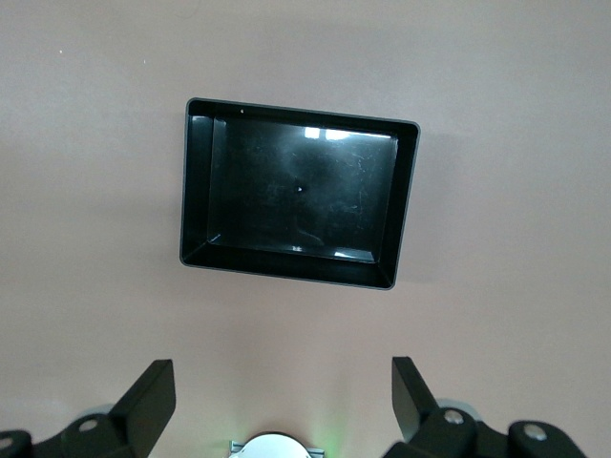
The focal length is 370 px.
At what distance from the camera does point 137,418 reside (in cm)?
11.8

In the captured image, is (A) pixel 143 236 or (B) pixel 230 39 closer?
(B) pixel 230 39

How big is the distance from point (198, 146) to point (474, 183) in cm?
44.4

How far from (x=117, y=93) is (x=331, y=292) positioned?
1.616ft

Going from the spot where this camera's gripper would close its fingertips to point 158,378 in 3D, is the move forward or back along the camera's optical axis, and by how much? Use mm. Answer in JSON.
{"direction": "back", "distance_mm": 31}

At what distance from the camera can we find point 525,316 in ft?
2.099

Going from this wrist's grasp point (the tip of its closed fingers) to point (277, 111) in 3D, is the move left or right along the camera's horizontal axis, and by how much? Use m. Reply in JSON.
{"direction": "left", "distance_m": 0.033}

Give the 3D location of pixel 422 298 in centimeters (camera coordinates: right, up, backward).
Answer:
(20.0, -11.9, -64.5)

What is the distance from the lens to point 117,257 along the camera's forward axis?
0.663 metres

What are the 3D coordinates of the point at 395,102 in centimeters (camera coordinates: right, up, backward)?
(13.9, 20.3, -58.5)

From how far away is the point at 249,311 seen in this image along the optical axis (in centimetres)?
66.9

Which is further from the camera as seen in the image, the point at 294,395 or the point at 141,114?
the point at 294,395

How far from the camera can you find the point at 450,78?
1.880 ft

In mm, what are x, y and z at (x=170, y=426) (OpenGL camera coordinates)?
(-272, -388, -725)

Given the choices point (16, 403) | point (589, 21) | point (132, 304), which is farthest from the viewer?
point (16, 403)

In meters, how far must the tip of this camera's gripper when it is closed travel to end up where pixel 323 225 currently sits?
0.473

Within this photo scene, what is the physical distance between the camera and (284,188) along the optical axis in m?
0.623

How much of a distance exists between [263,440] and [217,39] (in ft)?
2.361

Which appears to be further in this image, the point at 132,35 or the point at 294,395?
the point at 294,395

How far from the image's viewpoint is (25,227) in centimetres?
66.1

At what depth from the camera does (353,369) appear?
67.9cm

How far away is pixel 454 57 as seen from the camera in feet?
1.858

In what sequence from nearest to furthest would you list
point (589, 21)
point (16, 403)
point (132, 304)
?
point (589, 21), point (132, 304), point (16, 403)

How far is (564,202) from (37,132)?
35.11 inches

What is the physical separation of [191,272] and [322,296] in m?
0.238

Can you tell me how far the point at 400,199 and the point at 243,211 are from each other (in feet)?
0.860

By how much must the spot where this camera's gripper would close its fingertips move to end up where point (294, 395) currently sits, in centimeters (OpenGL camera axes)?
(-1.5, -25.3, -53.2)
